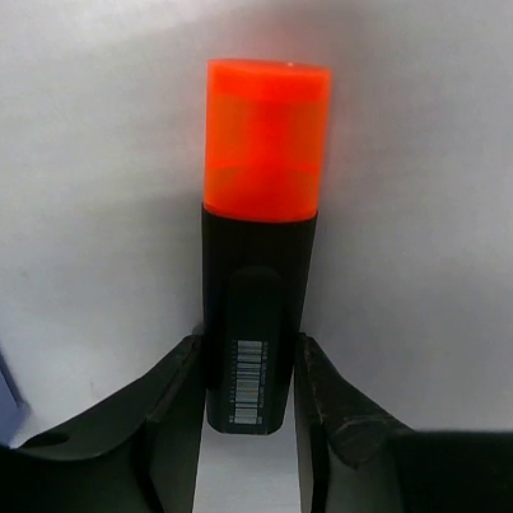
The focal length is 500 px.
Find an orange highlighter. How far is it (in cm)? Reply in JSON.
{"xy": [267, 107], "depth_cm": 10.2}
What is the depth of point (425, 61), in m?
0.112
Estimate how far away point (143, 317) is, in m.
0.148
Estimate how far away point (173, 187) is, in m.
0.128
